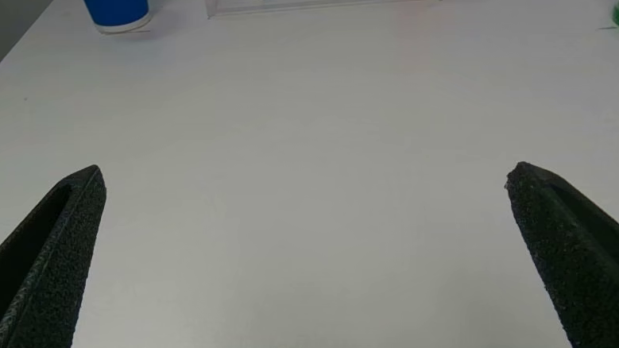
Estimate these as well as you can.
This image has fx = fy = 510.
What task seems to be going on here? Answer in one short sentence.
No clear task can be made out from this photo alone.
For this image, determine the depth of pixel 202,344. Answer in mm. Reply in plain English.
From the viewpoint of this photo, pixel 202,344 is 240 millimetres away.
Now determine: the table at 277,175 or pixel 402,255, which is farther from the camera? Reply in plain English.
Of the table at 277,175 and pixel 402,255, the more distant from the viewpoint is the table at 277,175.
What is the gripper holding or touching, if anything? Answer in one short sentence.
The gripper isn't holding anything; its jaws are open and empty.
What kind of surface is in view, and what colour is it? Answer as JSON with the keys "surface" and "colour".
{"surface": "table", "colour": "white"}
